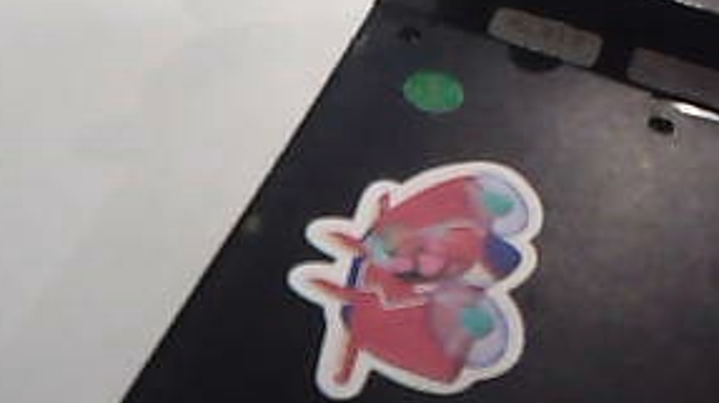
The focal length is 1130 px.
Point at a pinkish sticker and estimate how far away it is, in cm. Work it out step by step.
Pixel: (434, 249)
Edge pixels: (291, 285), (529, 274)
Size in the image = sqrt((529 - 291)^2 + (285 - 274)^2) = 238 px
Actual size: about 3.7 cm
Depth = focal length * actual size / size in the image = 1130 * 3.7 / 238 = 17.6 cm
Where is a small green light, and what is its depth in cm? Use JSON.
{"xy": [429, 91], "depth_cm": 19.6}
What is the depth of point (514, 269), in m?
0.171
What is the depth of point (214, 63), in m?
0.228
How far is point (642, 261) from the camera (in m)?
0.175
